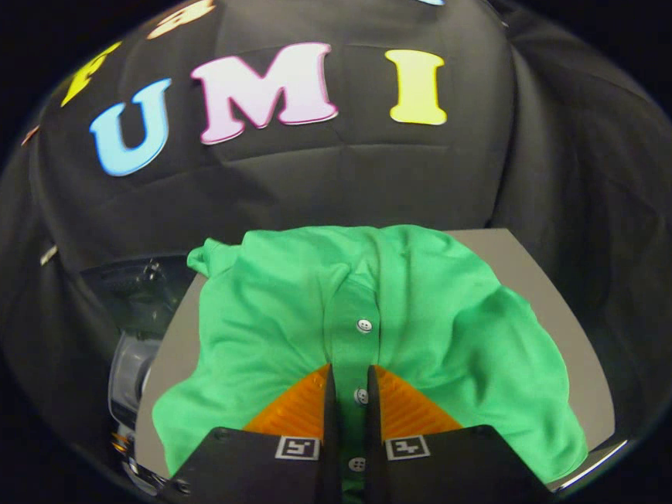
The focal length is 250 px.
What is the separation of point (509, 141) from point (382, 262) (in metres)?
0.708

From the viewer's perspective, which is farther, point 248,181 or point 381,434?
point 248,181

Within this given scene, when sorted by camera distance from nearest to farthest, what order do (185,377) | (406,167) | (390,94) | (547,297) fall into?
1. (185,377)
2. (547,297)
3. (390,94)
4. (406,167)

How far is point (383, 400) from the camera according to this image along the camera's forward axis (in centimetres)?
9.7

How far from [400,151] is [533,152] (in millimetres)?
397

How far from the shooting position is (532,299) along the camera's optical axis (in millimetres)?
180

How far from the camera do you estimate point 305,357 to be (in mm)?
146

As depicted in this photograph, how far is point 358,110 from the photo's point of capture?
1.784 ft

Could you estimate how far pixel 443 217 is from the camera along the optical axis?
750mm

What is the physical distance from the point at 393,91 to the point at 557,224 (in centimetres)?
62.4

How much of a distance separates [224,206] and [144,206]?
28.3 centimetres

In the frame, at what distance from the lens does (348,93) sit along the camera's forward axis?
1.681ft

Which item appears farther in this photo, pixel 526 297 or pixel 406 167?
pixel 406 167

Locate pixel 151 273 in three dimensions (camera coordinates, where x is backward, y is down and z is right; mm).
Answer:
(-746, 71, -678)

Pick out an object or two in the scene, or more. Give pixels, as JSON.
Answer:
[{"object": "washing machine", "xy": [130, 369]}, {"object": "green button-front shirt", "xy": [441, 322]}]

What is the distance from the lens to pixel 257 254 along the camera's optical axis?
0.206 m

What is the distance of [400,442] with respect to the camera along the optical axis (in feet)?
0.189

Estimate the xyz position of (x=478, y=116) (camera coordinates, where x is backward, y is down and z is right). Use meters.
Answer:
(-0.527, -0.450, 0.382)
